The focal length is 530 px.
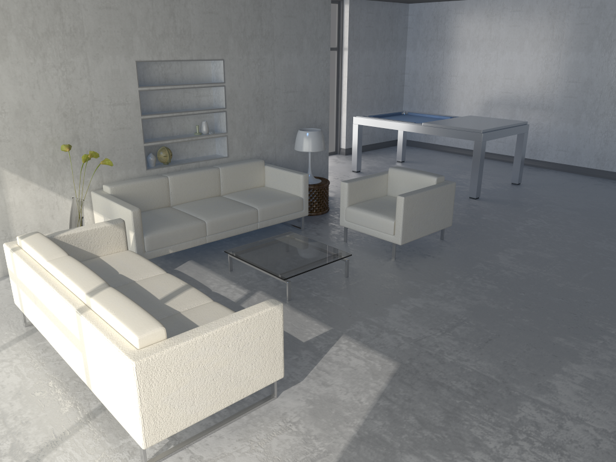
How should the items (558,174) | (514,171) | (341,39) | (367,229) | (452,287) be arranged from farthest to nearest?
(341,39)
(558,174)
(514,171)
(367,229)
(452,287)

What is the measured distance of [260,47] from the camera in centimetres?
557

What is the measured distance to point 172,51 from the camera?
194 inches

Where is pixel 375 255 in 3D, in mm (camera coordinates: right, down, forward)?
(611, 222, 4863)

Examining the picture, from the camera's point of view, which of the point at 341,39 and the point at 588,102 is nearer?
the point at 588,102

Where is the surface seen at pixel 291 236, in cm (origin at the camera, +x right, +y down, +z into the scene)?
(-15, 5, 477)

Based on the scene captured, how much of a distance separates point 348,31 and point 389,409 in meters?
7.13

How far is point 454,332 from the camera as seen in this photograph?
3554 mm

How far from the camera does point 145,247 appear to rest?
14.1 ft

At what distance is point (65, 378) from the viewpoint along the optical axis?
306 cm

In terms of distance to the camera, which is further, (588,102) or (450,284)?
(588,102)

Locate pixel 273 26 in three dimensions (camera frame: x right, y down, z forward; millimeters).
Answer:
(-364, -2151, 5618)

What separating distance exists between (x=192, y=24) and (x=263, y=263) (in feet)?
8.03

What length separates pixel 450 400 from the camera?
288cm

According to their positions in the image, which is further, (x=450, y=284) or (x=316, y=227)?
(x=316, y=227)

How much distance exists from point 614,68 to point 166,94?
6012 mm

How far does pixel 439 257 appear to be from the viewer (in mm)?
4823

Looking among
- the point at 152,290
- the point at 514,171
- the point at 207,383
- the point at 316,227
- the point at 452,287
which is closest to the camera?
the point at 207,383

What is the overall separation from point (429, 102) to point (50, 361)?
800cm

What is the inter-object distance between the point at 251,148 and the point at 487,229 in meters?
2.65

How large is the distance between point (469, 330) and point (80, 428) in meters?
2.43

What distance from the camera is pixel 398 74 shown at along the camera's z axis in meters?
9.69

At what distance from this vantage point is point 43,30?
4.16 metres
